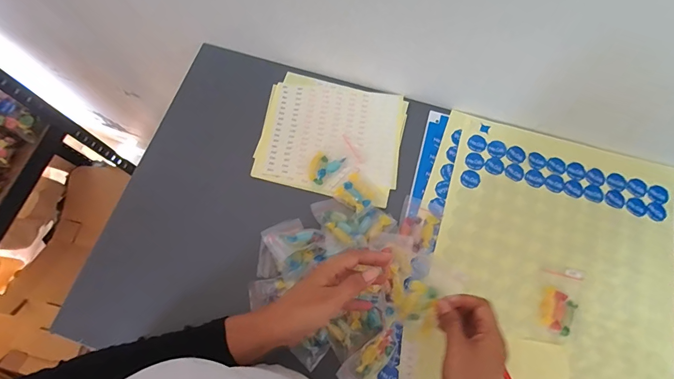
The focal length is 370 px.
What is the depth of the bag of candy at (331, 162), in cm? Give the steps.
Edge pixels: (311, 186), (359, 154)
Real span ≈ 8.5 cm
Span in the image = √((359 − 311)² + (186 − 154)²) = 58 px
Depth = focal length × real span ÷ span in the image = 370 × 8.5 ÷ 58 = 54.2 cm
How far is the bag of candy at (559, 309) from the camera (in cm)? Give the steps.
Edge pixels: (562, 268), (556, 342)
Real span ≈ 9.7 cm
Span in the image = √((562 − 556)² + (342 − 268)²) = 74 px
Depth = focal length × real span ÷ span in the image = 370 × 9.7 ÷ 74 = 48.5 cm
